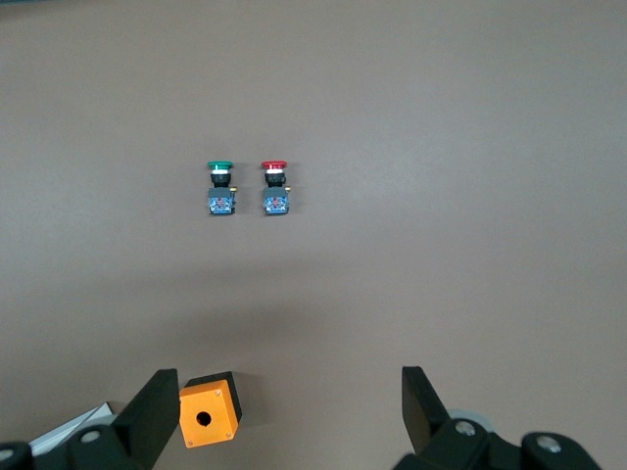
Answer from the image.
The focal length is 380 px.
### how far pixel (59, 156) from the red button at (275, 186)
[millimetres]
A straight line from pixel (59, 156) to the red button at (275, 186) would be 344 mm long.

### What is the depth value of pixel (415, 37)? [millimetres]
Measured from the camera, pixel (415, 37) is 557 mm away.

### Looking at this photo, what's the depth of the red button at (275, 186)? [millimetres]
The range from the camera to the red button at (275, 186) is 561 mm.

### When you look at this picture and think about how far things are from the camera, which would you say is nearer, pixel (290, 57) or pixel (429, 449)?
Checking pixel (290, 57) against pixel (429, 449), the one with less depth is pixel (429, 449).

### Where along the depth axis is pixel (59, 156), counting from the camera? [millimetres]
The distance between the lens and pixel (59, 156) is 583 mm.

